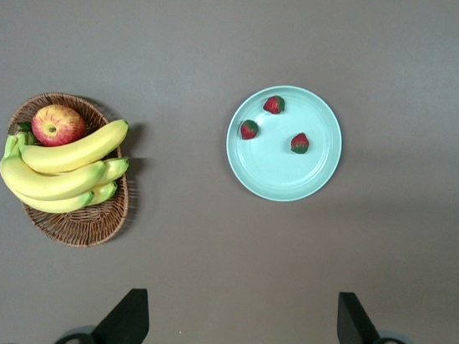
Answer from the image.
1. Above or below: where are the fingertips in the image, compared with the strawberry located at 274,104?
Below.
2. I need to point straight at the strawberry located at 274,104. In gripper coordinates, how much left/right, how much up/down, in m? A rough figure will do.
Right: 0.03 meters; up: 0.17 meters.
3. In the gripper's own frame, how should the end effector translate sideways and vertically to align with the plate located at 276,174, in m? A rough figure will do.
Right: 0.03 meters; up: 0.05 meters.
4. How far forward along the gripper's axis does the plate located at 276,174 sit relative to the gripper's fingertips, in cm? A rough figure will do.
43 centimeters.
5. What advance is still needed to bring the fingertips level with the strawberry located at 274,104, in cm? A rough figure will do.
39 centimeters.
